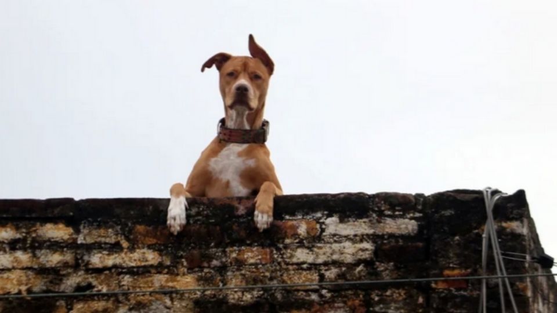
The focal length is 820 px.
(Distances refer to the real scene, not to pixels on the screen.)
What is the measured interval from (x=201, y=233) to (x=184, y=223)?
105 mm

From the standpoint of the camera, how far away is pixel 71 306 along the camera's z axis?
422 centimetres

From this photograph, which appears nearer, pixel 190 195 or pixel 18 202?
pixel 18 202

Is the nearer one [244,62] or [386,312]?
[386,312]

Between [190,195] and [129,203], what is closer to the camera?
[129,203]

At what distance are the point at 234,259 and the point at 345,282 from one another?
616 mm

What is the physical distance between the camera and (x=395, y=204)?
432 cm

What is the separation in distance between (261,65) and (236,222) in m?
1.88

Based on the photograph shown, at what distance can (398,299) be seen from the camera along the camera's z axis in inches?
163

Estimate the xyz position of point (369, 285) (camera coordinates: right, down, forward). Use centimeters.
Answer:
(46, 65, 417)

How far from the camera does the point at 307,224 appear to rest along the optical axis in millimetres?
4328

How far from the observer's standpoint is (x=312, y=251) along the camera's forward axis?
4.27 m

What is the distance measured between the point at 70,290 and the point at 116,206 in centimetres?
49

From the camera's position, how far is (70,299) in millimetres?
4230

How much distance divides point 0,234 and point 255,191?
69.5 inches

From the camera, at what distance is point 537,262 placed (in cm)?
422

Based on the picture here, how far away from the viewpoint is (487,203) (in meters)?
4.21

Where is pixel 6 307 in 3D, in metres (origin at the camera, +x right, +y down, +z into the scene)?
(-1.40, 0.78, 4.23)

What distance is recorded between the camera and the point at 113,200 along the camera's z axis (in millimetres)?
4398

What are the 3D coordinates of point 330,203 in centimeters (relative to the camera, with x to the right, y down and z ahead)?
(27, 25, 434)

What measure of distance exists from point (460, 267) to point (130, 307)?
5.55 ft
